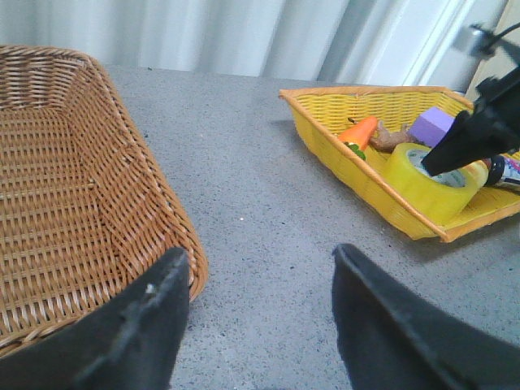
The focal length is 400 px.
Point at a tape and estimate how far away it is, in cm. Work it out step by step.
Pixel: (441, 195)
Edge pixels: (394, 149), (467, 203)
Apparent span = sqrt((467 - 394)^2 + (203 - 149)^2) = 91 px
Actual span ≈ 10.5 cm
Distance from the camera = focal length * actual span / apparent span = 400 * 10.5 / 91 = 46.2 cm
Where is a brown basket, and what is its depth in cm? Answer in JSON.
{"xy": [91, 211], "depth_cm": 33.5}
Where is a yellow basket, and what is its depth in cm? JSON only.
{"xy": [322, 110], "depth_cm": 56.6}
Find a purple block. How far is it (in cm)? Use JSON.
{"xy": [434, 122], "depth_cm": 61.3}
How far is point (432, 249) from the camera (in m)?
0.466
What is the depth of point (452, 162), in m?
0.413
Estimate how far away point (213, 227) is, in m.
0.383
